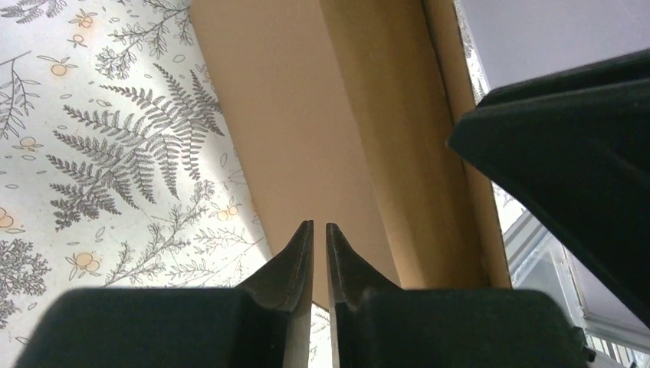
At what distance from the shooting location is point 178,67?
0.277m

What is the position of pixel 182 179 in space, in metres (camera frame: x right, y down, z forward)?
(-0.122, -0.007, 0.277)

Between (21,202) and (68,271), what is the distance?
5.8cm

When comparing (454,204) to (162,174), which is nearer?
(454,204)

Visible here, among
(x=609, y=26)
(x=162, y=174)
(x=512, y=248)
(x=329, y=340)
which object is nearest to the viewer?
(x=162, y=174)

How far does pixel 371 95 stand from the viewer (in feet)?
0.475

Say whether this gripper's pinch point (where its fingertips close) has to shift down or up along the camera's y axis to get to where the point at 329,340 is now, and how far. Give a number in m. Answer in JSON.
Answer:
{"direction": "down", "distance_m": 0.142}

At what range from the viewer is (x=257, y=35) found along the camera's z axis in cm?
18.9

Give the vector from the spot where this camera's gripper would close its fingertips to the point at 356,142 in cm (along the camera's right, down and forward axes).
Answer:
(1.5, -3.9, -0.2)

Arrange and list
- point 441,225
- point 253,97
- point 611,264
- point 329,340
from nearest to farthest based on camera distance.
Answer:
point 611,264, point 441,225, point 253,97, point 329,340

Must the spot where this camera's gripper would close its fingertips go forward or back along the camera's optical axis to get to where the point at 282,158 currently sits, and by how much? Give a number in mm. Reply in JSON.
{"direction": "forward", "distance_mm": 68}

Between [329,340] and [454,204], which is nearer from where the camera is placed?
[454,204]

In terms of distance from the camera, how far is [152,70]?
26.7 cm

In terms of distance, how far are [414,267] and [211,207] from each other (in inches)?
7.67

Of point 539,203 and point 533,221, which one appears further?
point 533,221

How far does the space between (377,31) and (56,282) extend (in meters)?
0.272

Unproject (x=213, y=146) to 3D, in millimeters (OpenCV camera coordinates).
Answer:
(-100, -36, 290)

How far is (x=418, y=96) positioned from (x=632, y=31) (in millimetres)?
425

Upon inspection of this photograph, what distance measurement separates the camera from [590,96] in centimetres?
7.3

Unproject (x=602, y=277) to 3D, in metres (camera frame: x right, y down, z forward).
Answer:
(0.068, 0.022, 0.081)

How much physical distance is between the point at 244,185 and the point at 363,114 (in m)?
0.187

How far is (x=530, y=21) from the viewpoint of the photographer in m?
0.452

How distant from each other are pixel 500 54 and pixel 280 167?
43.5 centimetres

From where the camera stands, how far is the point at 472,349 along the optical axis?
30 millimetres

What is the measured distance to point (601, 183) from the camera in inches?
3.04

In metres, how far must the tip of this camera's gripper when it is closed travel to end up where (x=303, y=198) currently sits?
0.063

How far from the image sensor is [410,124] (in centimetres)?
15.4
